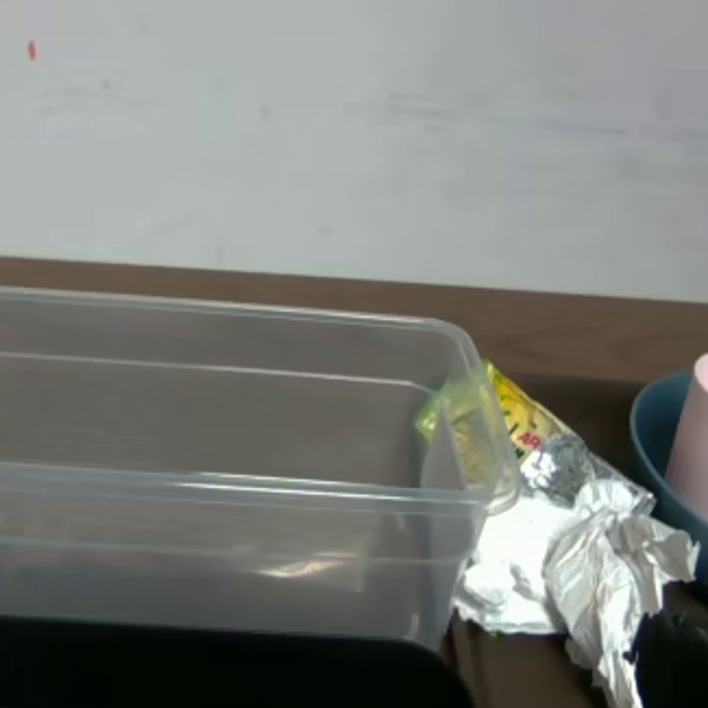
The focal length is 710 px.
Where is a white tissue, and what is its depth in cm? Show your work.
Pixel: (571, 569)
Opposite edges: (571, 657), (673, 530)
Size in the image = sqrt((673 - 571)**2 + (657 - 530)**2) = 163 px
Actual size ~ 6.5 cm
Depth = focal length * actual size / size in the image = 710 * 6.5 / 163 = 28.3 cm
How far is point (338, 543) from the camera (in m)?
0.238
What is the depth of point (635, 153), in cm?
56.2
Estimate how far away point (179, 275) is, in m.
0.601
